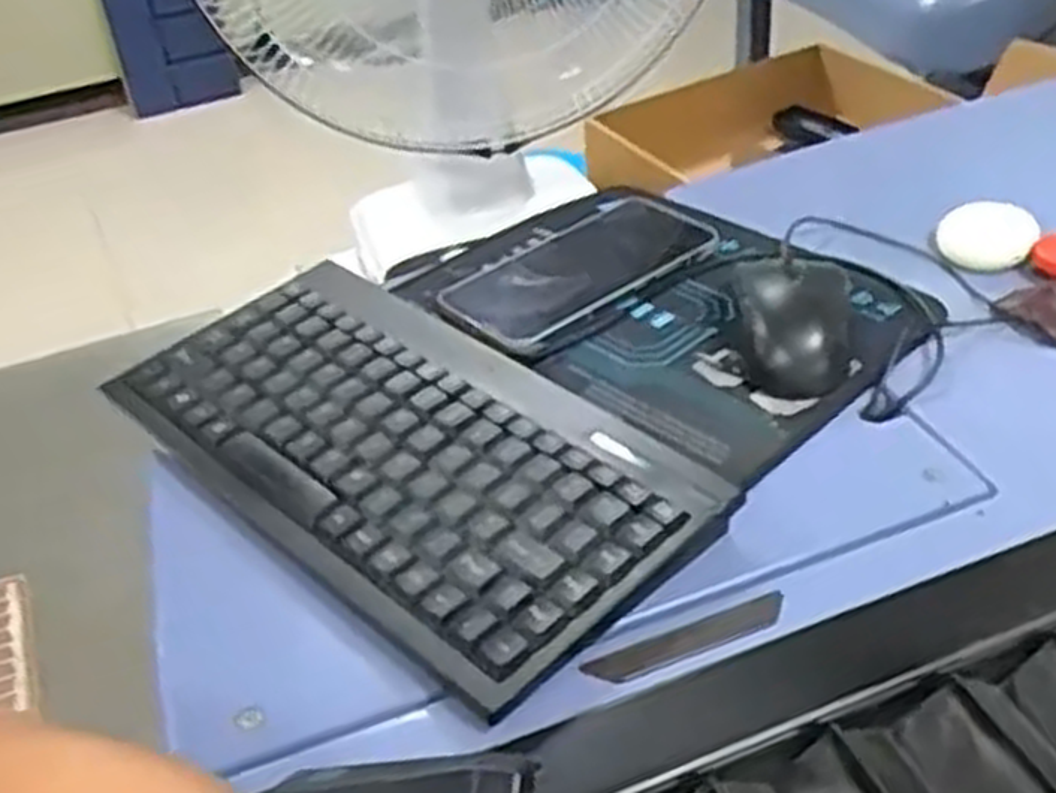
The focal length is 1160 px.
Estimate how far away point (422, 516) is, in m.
0.51
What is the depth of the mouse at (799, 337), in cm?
59.3
